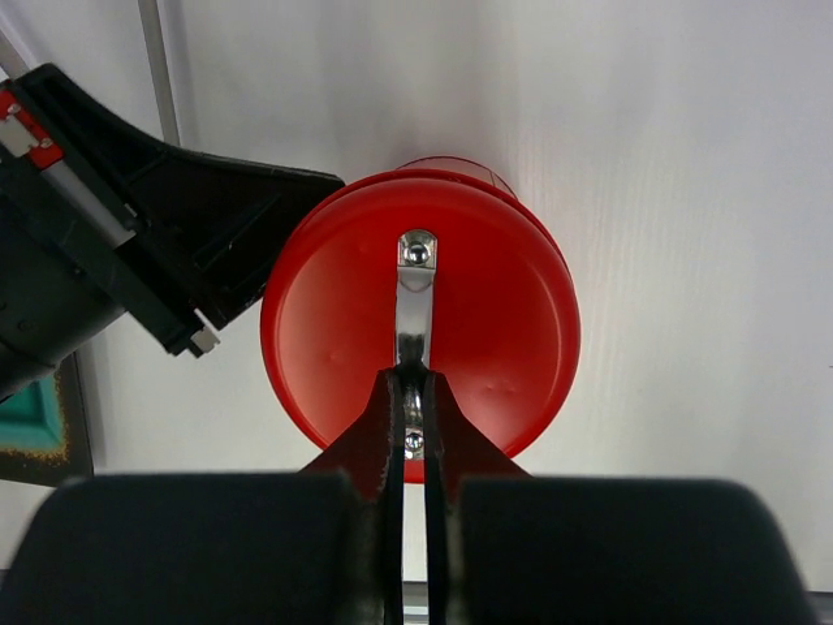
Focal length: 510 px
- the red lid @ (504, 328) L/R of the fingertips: Right.
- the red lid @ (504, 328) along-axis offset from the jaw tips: 20 mm.
